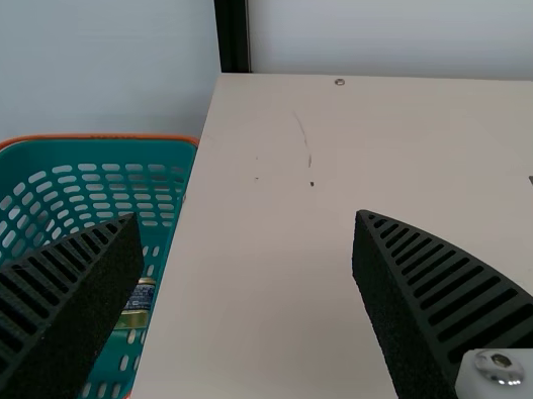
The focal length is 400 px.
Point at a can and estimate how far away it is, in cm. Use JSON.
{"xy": [136, 312], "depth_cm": 50.4}
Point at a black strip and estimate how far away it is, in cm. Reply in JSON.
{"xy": [237, 7], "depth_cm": 49.7}
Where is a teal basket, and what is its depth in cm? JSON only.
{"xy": [43, 189], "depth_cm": 55.9}
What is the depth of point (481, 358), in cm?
6.8
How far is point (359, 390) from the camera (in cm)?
27.3
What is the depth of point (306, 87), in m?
0.54
